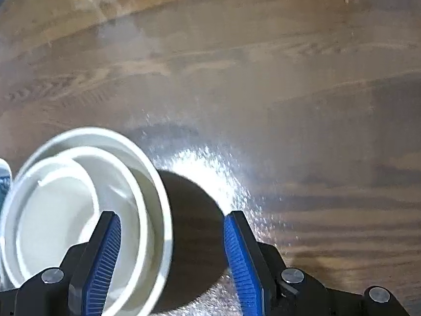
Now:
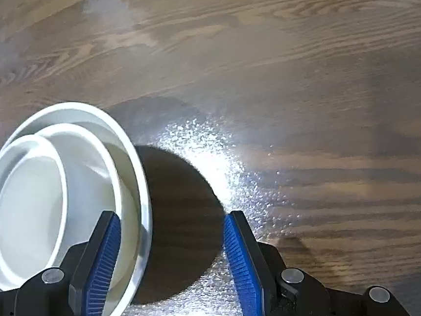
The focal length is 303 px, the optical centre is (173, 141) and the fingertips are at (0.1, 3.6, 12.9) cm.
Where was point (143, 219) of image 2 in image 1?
[165, 240]
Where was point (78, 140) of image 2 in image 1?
[102, 163]
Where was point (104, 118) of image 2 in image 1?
[126, 144]
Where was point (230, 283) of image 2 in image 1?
[235, 295]
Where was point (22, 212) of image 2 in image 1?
[47, 227]
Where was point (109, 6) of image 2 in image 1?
[124, 32]
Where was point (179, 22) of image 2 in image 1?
[193, 54]
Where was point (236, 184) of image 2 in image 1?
[243, 208]
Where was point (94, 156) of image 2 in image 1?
[117, 178]
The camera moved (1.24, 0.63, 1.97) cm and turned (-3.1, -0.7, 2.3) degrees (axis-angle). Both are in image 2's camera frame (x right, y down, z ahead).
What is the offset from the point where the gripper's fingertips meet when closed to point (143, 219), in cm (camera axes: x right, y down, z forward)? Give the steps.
Match in image 1: (165, 240)
Lens distortion: small
With the camera's turn undone = (165, 240) rotated by (3.1, 0.7, -2.3) degrees = (172, 222)
Parallax in x = 172 - 143 = 29 px
Pixels from centre = 172 - 173 = -1 px
Depth = (focal length * move right - pixels from centre * move ahead) / parallax = (303 * 1.24 - (-1) * 1.97) / 29 = (375.72 - (-1.97)) / 29 = 377.69 / 29 = 13.0 cm
Right of the camera = (x - centre x) * depth / focal length = (143 - 173) * 13.0 / 303 = -1.3 cm
Down from the camera = (y - centre y) * depth / focal length = (219 - 141) * 13.0 / 303 = 3.3 cm
Offset = (right, down, depth) - fingertips = (-1.3, 3.3, 13.0) - (0.1, 3.6, 12.9) = (-1.4, -0.3, 0.1) cm
Between the fingers? yes
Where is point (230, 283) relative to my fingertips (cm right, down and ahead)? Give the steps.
Match in image 1: (235, 295)
Lens distortion: too large to triangulate
Depth ≈ 15.1 cm
Right of the camera ≈ 3.1 cm
Down from the camera ≈ 7.8 cm
Offset = (right, down, depth) - fingertips = (3.1, 7.8, 15.1) - (0.1, 3.6, 12.9) = (3.0, 4.2, 2.2) cm
Between the fingers? no
